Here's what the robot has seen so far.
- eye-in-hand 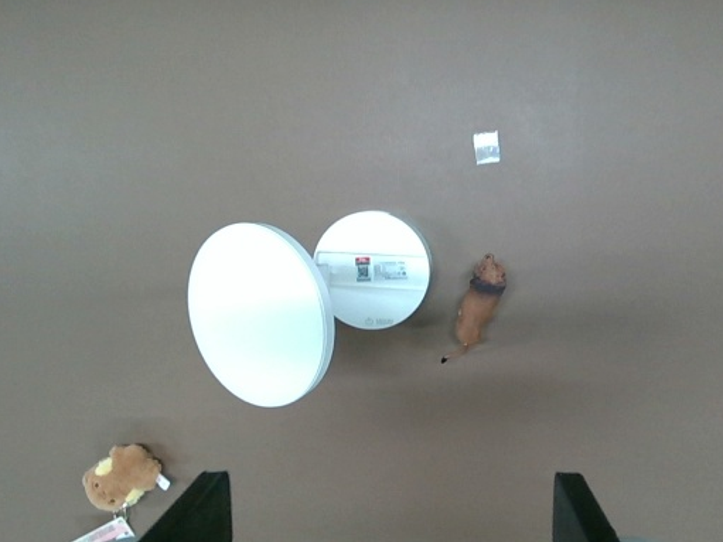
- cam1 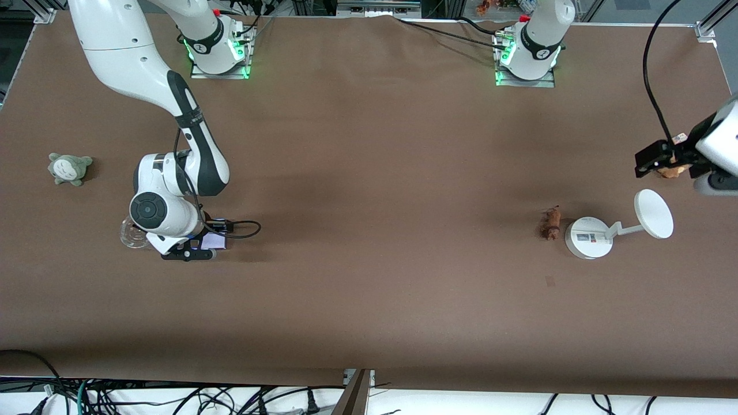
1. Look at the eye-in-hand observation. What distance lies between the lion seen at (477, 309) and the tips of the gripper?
35.9 cm
